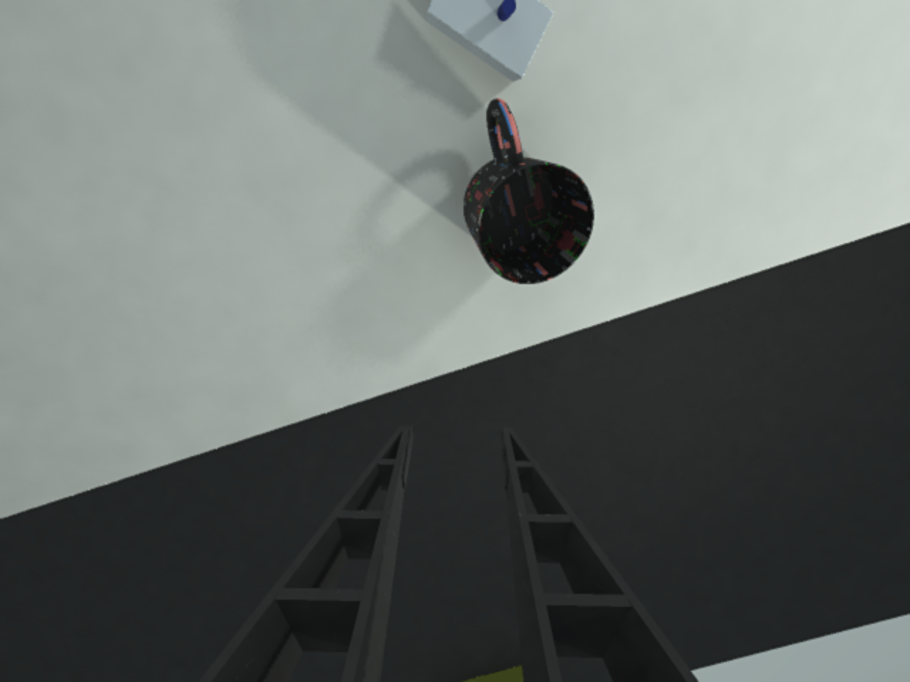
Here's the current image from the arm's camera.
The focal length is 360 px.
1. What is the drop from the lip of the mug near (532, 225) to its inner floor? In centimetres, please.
7.4 cm
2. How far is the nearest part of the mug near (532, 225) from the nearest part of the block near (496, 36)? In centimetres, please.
2.4 cm
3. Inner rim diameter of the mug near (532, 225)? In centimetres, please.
7.7 cm
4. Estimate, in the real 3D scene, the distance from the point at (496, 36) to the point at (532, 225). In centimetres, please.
13.2 cm
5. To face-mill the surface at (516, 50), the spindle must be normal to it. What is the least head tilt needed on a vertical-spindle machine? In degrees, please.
0 degrees
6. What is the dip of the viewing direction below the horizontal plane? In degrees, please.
58 degrees
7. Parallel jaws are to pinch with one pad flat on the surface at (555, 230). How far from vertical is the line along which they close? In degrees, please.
89 degrees
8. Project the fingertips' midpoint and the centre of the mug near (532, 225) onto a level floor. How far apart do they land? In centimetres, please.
7.4 cm
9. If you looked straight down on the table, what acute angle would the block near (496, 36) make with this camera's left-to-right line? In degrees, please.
27 degrees
